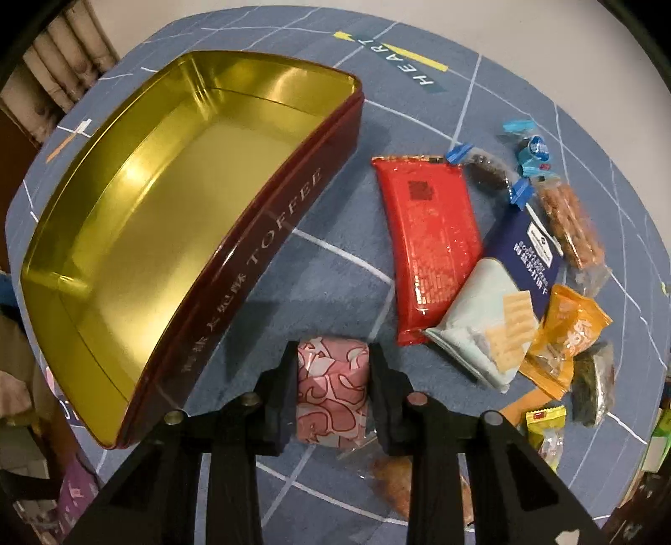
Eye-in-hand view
Where in the image do you see the pink snack pack, and how far from the camera (in inches)? 332,387, 4 inches
Depth to the gold tin seen at 167,235, please. Measure in inches. Roughly is fine. Answer in a sentence. It's about 5 inches away.
Is a red packet visible? Yes or no? yes
What's the distance from my viewpoint to the spot at 223,264? Measure in inches. Roughly is fine. Answer in a sentence. I'd estimate 4 inches.
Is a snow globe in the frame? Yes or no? no
Could you estimate how far the pale cracker bag seen at 482,331 is from the camera? Measure in inches. Roughly is fine. Answer in a sentence. I'd estimate 4 inches.
